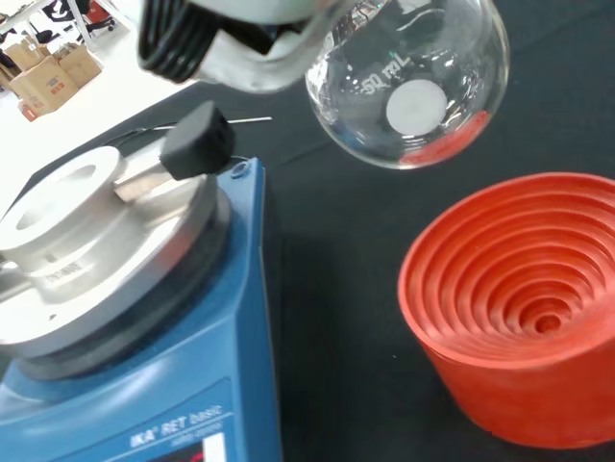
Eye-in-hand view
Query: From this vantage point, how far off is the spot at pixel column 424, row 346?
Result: It's 217 mm away.
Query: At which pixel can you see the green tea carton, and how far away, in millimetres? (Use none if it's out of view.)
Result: none
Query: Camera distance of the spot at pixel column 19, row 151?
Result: Close to 4908 mm.
